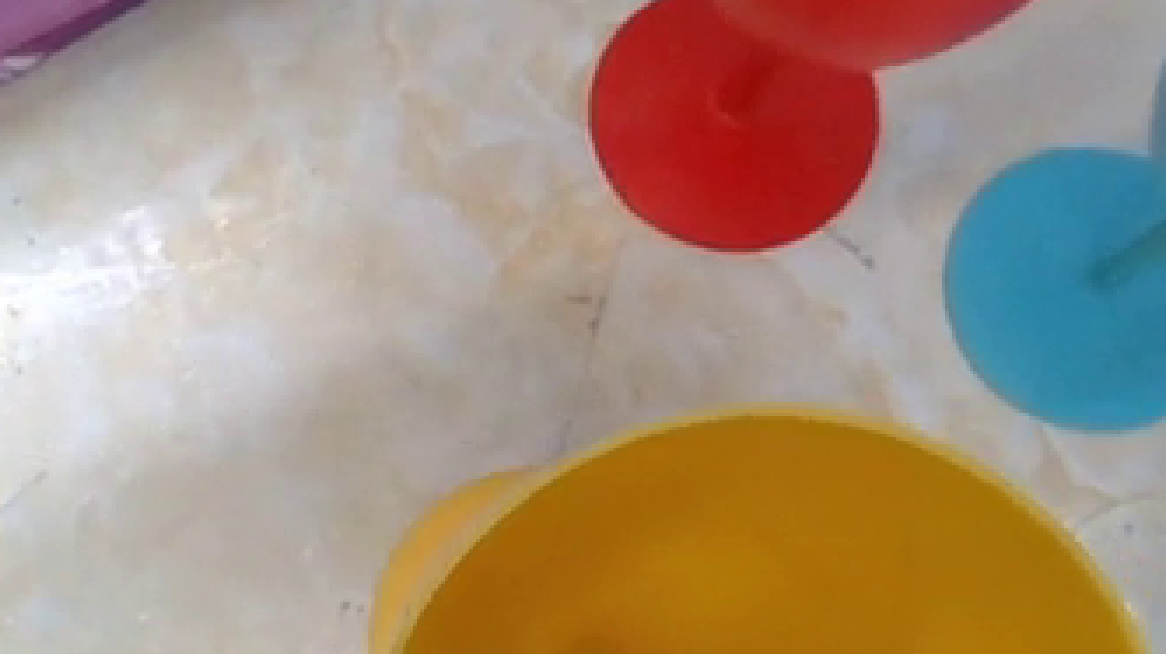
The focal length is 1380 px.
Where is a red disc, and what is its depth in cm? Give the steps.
Pixel: (733, 145)
Edge pixels: (597, 70), (847, 196)
Size in the image = sqrt((847 - 597)^2 + (196 - 70)^2) = 280 px
Physical size ≈ 7.2 cm
Distance from the camera = focal length * physical size / size in the image = 1380 * 7.2 / 280 = 35.5 cm
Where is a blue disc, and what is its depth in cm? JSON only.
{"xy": [1090, 313], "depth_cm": 34.4}
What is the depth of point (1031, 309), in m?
0.344
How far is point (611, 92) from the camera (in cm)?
35.3
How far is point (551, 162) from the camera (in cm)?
35.4
